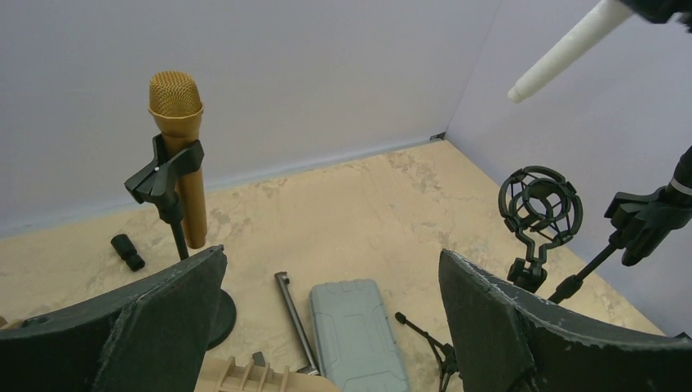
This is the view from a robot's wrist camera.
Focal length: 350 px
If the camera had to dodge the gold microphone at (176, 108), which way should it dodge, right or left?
right

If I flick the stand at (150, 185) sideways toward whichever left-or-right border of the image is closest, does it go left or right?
left

